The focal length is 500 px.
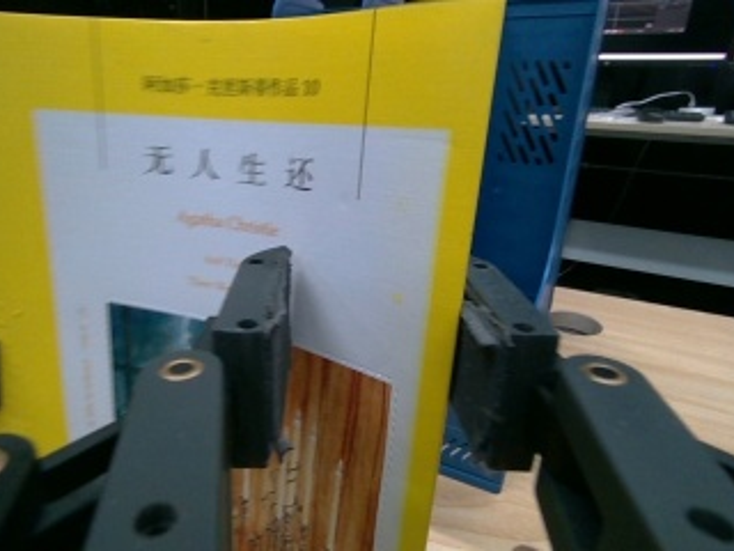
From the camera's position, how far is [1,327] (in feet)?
0.429

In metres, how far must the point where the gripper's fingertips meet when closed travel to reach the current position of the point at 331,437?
0.033

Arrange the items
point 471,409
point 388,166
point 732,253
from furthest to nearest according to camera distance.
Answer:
point 732,253
point 388,166
point 471,409

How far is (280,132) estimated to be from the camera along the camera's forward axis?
0.108 m

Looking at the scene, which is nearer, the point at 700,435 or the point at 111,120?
the point at 111,120

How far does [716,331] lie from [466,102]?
482 millimetres

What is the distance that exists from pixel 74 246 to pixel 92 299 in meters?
0.015

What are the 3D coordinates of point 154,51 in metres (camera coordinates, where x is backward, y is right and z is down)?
(-0.107, -0.047, -0.050)

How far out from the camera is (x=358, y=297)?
0.362 feet

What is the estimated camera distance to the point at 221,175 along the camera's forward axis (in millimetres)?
112

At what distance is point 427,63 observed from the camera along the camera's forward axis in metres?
0.097

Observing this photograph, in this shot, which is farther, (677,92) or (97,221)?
(677,92)

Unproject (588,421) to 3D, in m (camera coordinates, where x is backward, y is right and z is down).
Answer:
(-0.060, 0.026, 0.017)

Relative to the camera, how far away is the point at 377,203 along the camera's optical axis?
106 millimetres

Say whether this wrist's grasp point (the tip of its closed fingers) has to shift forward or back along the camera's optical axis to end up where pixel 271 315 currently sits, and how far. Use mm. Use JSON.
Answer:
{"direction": "back", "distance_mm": 37}

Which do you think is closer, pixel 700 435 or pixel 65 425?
pixel 65 425

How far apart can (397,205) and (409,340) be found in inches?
1.07

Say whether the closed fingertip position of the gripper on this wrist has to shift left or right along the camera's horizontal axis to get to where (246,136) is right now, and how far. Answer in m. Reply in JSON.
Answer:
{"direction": "left", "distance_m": 0.026}

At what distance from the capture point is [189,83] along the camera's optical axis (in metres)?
0.108

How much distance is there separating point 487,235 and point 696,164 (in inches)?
61.00

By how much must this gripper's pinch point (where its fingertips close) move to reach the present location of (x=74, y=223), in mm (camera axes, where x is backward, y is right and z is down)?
(-8, -73, -20)

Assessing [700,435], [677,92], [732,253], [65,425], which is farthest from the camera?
[732,253]

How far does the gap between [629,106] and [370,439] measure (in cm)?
176.2

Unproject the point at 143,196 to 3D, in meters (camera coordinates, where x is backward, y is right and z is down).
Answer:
(-0.117, -0.054, -0.019)

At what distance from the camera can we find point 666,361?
417 mm

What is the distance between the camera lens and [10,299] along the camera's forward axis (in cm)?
12.8

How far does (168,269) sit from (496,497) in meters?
0.227
